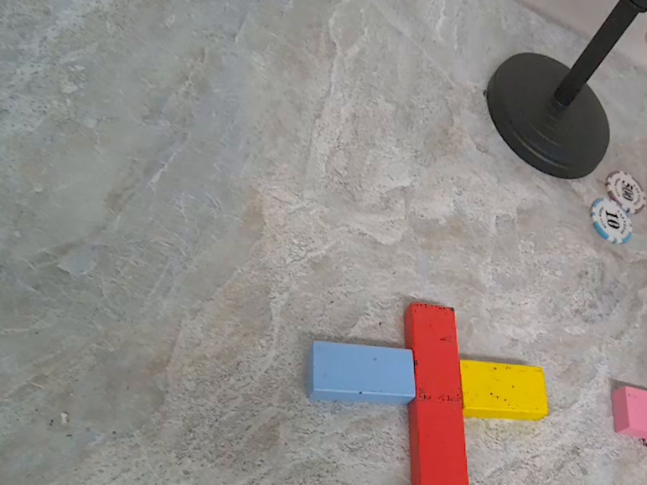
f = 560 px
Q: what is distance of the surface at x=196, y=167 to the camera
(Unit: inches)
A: 14.8 inches
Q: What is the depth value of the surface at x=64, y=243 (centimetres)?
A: 33.3 centimetres
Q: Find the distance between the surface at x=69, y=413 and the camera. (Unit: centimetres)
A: 28.7 centimetres
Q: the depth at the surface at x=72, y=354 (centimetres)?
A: 30.2 centimetres
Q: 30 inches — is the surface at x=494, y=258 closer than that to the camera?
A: yes
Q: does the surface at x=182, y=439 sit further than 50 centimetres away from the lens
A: no
